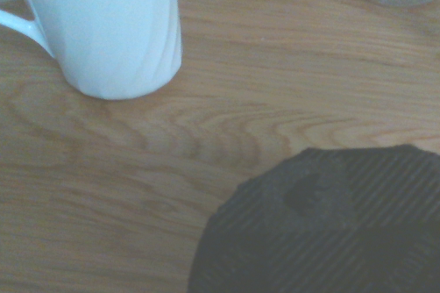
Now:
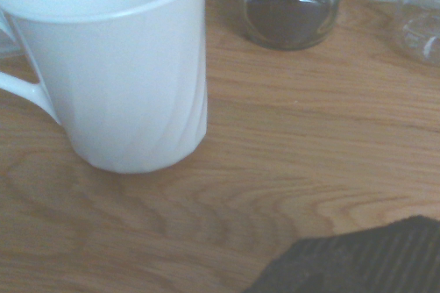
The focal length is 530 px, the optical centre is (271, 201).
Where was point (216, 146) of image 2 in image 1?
[191, 77]
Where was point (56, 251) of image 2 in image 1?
[54, 163]
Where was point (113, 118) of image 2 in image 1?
[99, 48]
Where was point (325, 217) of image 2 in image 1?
[283, 136]
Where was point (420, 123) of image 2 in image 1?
[371, 57]
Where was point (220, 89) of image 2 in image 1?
[195, 27]
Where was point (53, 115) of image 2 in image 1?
[47, 48]
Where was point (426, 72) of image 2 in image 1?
[380, 12]
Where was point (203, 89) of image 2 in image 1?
[177, 24]
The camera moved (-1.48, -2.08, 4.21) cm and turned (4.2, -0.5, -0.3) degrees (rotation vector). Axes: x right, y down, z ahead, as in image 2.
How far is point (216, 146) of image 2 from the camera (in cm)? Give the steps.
Match in image 1: (191, 77)
Lens distortion: small
Corrected for the turn = (191, 77) rotated by (-4.2, 0.5, 0.3) degrees = (197, 117)
Shift in y = 117 - 146 = -29 px
Pixels from centre = 117 - 201 = -84 px
Depth = (focal length * move down - pixels from centre * move ahead) / shift = (530 * (-2.08) - (-84) * 4.21) / (-29) = (-1102.4 - (-353.64)) / (-29) = -748.76 / (-29) = 25.8 cm
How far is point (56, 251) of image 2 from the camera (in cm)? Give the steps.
Match in image 1: (54, 163)
Lens distortion: small
Corrected for the turn = (54, 163) rotated by (-4.2, 0.5, 0.3) degrees = (60, 201)
Shift in y = 201 - 251 = -50 px
Pixels from centre = 201 - 201 = 0 px
Depth = (focal length * move down - pixels from centre * move ahead) / shift = (530 * (-2.08) - 0 * 4.21) / (-50) = (-1102.4 - 0) / (-50) = -1102.4 / (-50) = 22.0 cm
